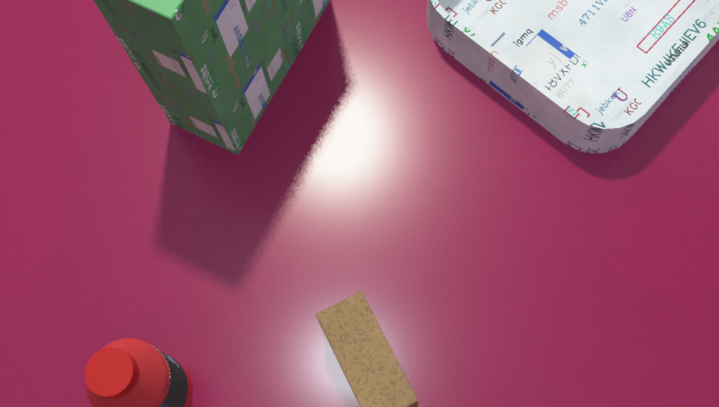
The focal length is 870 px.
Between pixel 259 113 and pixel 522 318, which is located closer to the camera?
pixel 522 318

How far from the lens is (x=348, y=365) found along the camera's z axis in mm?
581

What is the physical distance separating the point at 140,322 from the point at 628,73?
42.8 cm

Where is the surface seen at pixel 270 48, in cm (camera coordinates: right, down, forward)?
(-6.7, -11.7, 65.7)

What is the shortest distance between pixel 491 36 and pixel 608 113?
11.3cm

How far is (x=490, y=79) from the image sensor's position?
690 millimetres

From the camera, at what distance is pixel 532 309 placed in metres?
0.639

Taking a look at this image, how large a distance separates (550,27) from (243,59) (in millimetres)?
260

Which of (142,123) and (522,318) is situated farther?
(142,123)

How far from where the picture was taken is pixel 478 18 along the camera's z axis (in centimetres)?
71.7

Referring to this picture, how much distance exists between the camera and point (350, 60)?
714 mm

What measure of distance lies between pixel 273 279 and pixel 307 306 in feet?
0.111

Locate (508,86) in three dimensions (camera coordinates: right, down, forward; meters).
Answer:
(0.116, -0.091, 0.677)

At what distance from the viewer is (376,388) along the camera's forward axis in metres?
0.575

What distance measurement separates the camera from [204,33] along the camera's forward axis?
544 mm

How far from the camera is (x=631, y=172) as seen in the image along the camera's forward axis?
67.0 cm

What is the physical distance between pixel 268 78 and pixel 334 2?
10.3 cm

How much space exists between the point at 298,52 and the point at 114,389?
321mm

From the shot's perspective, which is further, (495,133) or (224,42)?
(495,133)

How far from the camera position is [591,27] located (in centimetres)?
70.9

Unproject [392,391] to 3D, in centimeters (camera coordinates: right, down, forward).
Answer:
(2.2, 12.4, 57.4)

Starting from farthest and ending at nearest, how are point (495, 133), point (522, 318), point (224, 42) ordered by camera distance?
point (495, 133) → point (522, 318) → point (224, 42)

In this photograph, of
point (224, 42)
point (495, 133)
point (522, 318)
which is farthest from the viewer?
point (495, 133)
